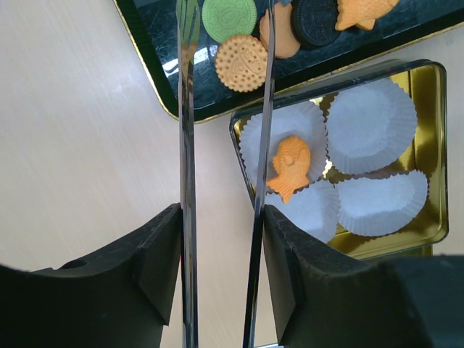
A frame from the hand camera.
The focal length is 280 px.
To place the paper cup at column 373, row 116 at the black tray at column 150, row 19, would a person move it down or up in the picture?
Up
which direction does the paper cup need to go to line up with the gripper, right or left as seen in the picture?
Left
Tell me whether the black tray at column 150, row 19 is left or right of the green cookie in the image.
Left
In the image, is the paper cup up or down from the green cookie?
Down
